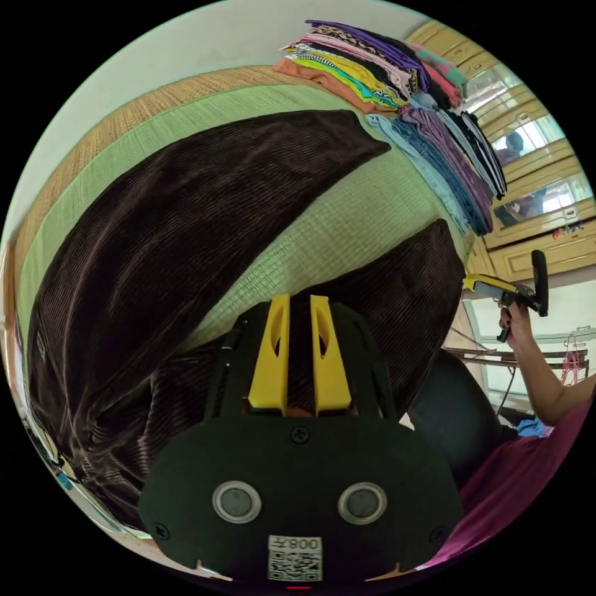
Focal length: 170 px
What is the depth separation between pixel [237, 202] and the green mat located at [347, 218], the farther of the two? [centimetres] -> 6.4 cm
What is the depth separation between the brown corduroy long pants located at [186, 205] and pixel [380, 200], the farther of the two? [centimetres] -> 11.9 cm
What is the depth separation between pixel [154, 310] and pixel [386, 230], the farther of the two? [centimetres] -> 13.6 cm
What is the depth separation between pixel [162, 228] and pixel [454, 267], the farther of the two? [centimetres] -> 16.8 cm
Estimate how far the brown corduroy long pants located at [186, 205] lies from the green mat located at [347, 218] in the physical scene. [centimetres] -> 28.2 cm
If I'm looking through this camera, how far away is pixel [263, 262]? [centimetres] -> 25.3 cm
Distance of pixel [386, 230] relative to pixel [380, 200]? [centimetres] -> 7.9 cm
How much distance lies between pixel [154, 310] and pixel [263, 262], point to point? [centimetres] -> 17.2 cm
